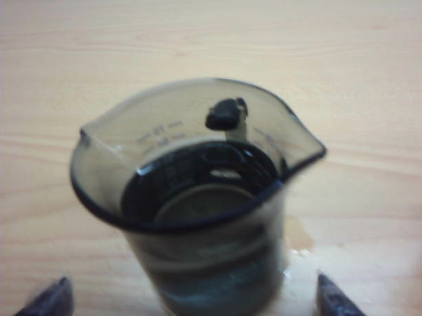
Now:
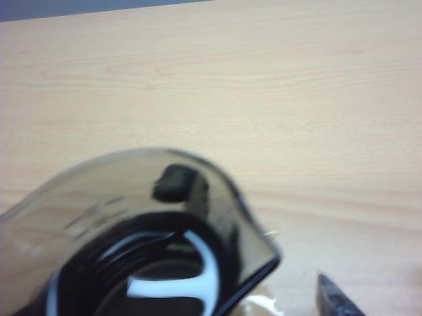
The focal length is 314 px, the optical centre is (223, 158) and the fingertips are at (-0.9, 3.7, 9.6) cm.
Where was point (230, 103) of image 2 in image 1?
[257, 69]
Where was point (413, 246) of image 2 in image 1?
out of view
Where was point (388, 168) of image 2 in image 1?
[407, 127]
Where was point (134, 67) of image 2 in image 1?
[163, 36]
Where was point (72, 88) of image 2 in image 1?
[105, 52]
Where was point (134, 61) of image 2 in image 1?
[162, 31]
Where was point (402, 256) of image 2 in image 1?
[416, 197]
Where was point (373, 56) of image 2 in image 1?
[394, 31]
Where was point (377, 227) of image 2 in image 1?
[395, 174]
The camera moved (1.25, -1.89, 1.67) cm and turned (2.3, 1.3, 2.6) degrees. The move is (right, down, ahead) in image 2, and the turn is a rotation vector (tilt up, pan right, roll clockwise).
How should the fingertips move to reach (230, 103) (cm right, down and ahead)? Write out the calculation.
Match in image 1: (257, 69)
Lens distortion: small
With the camera's turn undone = (257, 69) rotated by (-2.3, -1.3, -2.6) degrees = (246, 81)
Shift in y = 81 − 103 = -22 px
Pixels from centre = 81 − 158 = -77 px
Depth = (focal length × move down − pixels from centre × move ahead) ÷ shift = (314 × (-1.89) − (-77) × 1.67) ÷ (-22) = (-593.46 − (-128.59)) ÷ (-22) = -464.87 ÷ (-22) = 21.1 cm
Right of the camera = (x − centre x) × depth ÷ focal length = (230 − 223) × 21.1 ÷ 314 = 0.5 cm
Down from the camera = (y − centre y) × depth ÷ focal length = (103 − 158) × 21.1 ÷ 314 = -3.7 cm
Offset = (right, down, depth) − fingertips = (0.5, -3.7, 21.1) − (-0.9, 3.7, 9.6) = (1.4, -7.4, 11.5) cm
If I closed now, would that point be between the fingertips? no
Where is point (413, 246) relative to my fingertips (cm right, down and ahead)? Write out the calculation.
Match in image 1: out of view, so can't triangulate
Depth ≈ 12.3 cm
Right of the camera = (x − centre x) × depth ÷ focal length = (413 − 223) × 12.3 ÷ 314 = 7.4 cm
Down from the camera = (y − centre y) × depth ÷ focal length = (246 − 158) × 12.3 ÷ 314 = 3.4 cm
Offset = (right, down, depth) − fingertips = (7.4, 3.4, 12.3) − (-0.9, 3.7, 9.6) = (8.3, -0.3, 2.7) cm
If I closed now, would that point be between the fingertips? no
